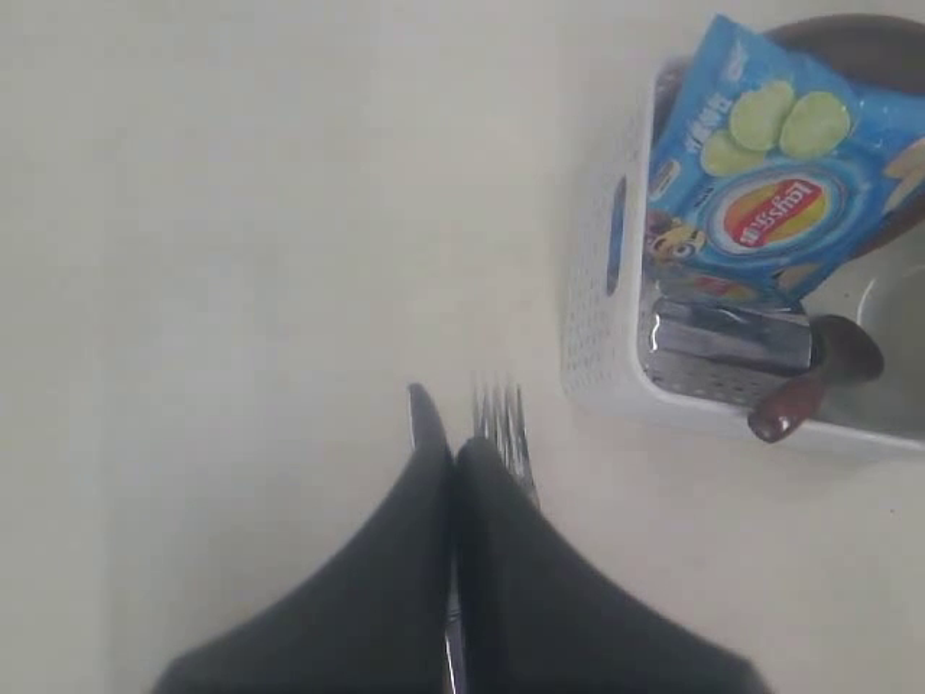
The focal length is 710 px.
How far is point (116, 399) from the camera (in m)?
0.30
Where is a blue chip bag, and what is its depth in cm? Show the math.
Pixel: (785, 159)
Opposite edges: (733, 302), (828, 69)
Size in pixels = sqrt((828 - 733)**2 + (302 - 69)**2) = 252 px
Actual size ~ 10.2 cm
Distance = focal length * actual size / size in pixels = 710 * 10.2 / 252 = 28.7 cm
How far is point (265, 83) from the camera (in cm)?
35.1
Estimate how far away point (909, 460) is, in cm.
39.2
